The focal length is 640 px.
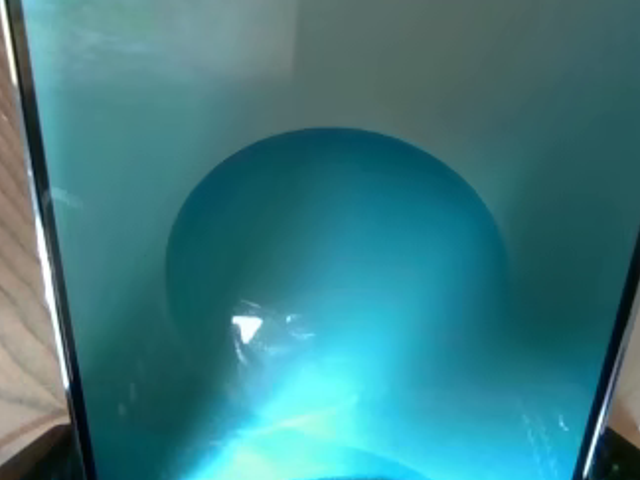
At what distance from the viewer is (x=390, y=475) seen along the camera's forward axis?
0.284ft

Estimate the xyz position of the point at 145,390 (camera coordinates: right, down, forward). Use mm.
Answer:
(-22, 19, 82)

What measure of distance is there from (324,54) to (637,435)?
1.057 m

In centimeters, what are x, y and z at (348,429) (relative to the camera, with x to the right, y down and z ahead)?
(0.4, 2.4, 8.3)

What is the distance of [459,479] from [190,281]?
0.146 feet

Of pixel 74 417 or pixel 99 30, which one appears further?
pixel 74 417

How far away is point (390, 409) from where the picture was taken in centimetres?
8.0

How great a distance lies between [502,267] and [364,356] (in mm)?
20

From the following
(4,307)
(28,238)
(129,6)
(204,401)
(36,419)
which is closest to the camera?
(129,6)

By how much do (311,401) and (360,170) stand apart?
0.031m

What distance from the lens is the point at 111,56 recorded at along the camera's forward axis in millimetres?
63

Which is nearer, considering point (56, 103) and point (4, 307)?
point (56, 103)

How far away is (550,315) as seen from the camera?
7.3 centimetres

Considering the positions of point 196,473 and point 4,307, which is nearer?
point 196,473

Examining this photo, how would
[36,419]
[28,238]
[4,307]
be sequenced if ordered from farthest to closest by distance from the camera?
[36,419], [4,307], [28,238]

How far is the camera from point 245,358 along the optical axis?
0.256ft

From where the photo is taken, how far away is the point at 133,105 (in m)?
0.065

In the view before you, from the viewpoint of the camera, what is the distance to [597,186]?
0.066 meters

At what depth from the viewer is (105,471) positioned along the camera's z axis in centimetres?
9.0

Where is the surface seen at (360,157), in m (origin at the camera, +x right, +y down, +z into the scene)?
(0.004, -0.009, 0.066)

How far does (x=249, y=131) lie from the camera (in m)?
0.066

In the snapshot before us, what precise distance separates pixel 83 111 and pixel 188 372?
0.034 metres
